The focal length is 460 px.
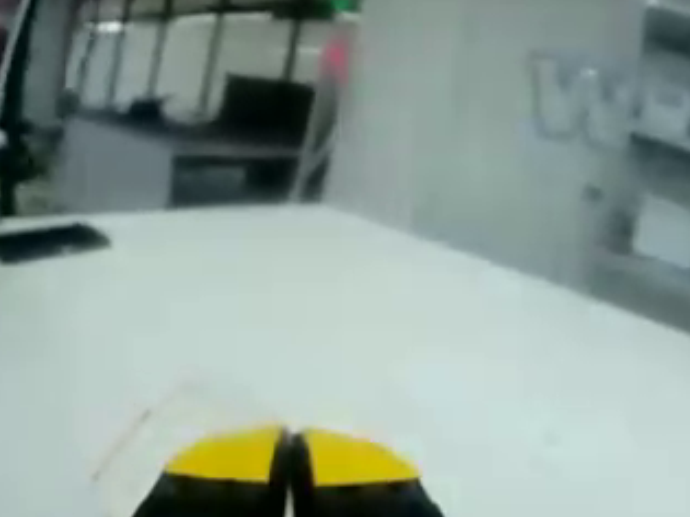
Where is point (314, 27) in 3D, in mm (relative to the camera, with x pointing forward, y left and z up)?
(3559, 213, 1929)

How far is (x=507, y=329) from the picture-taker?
0.636 meters

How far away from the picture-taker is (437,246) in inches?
42.19

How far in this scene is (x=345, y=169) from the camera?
2.930 meters

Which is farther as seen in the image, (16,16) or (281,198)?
(281,198)

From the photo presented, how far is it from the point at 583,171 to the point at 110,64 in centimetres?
496.2

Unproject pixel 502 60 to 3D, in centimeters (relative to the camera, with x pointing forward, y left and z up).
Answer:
(248.7, -97.5, 114.2)

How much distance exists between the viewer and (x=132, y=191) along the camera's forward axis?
2199mm

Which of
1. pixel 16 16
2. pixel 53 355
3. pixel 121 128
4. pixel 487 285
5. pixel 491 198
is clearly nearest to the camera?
pixel 53 355

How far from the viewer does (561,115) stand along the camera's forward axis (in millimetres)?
2400

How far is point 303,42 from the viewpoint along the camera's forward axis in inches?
142.84

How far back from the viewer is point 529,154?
2.508 meters

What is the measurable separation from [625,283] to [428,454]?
2.118 m

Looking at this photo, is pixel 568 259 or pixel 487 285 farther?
pixel 568 259

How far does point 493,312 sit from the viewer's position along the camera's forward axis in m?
0.698

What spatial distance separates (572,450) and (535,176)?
7.857 ft

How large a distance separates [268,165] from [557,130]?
1.710 meters

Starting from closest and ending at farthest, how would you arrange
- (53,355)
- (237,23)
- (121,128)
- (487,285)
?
(53,355), (487,285), (121,128), (237,23)

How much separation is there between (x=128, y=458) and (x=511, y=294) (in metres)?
0.719

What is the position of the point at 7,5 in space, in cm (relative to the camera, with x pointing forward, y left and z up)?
(43.2, 44.4, 33.6)

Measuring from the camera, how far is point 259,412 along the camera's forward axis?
34.5 centimetres

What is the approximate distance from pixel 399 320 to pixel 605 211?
2.244 meters
